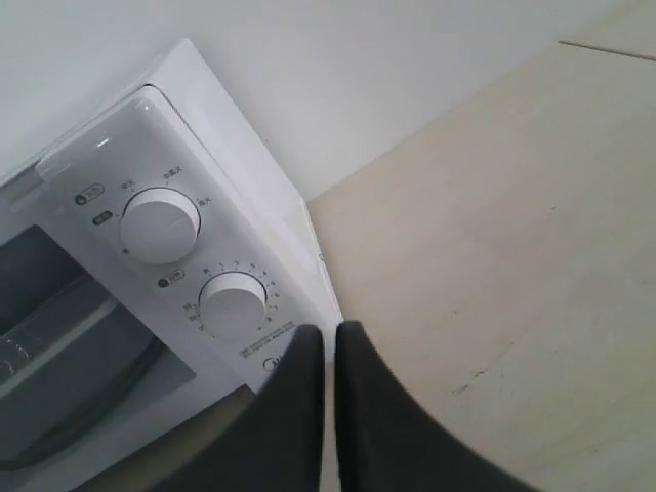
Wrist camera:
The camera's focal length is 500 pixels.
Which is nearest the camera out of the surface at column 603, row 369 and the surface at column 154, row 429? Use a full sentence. Out of the surface at column 603, row 369 and the surface at column 154, row 429, closest to the camera is the surface at column 603, row 369.
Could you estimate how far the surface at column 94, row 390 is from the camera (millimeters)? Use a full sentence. Along the camera's viewing axis, the surface at column 94, row 390 is 469 mm out.
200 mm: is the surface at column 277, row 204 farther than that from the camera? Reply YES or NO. YES
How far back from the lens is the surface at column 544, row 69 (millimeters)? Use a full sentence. The camera depth at the surface at column 544, row 69 is 621 mm.
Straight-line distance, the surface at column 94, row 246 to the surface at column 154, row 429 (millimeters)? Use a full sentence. The vector from the surface at column 94, row 246 to the surface at column 154, row 429 has a length of 187 mm.
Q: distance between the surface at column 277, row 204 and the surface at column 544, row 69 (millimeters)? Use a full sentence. In the real scene, the surface at column 277, row 204 and the surface at column 544, row 69 are separated by 399 mm, point to point.
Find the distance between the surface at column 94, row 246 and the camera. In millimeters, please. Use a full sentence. Measured from the camera, the surface at column 94, row 246 is 340 mm away.
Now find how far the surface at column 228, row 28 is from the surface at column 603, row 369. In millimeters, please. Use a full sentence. A string stretched from the surface at column 603, row 369 to the surface at column 228, row 28 would measure 481 mm.
